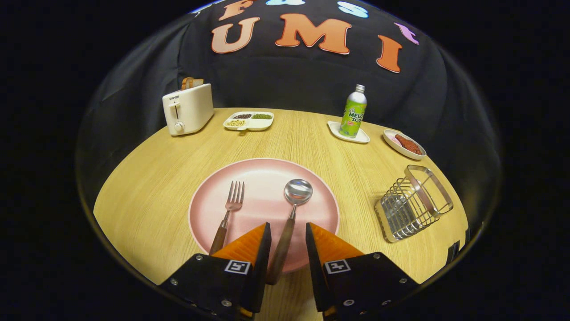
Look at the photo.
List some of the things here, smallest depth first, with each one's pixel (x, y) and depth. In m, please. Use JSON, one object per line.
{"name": "fork with wooden handle", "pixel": [234, 201], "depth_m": 0.201}
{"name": "pink plate", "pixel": [265, 180], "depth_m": 0.246}
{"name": "bread slice", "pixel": [188, 82], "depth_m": 0.310}
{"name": "white toaster", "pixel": [186, 111], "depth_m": 0.316}
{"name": "green soda bottle", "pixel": [354, 109], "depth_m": 0.359}
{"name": "white divided plate", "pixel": [250, 124], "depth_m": 0.420}
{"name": "white divided plate", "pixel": [361, 137], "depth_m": 0.437}
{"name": "white divided plate", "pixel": [388, 135], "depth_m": 0.465}

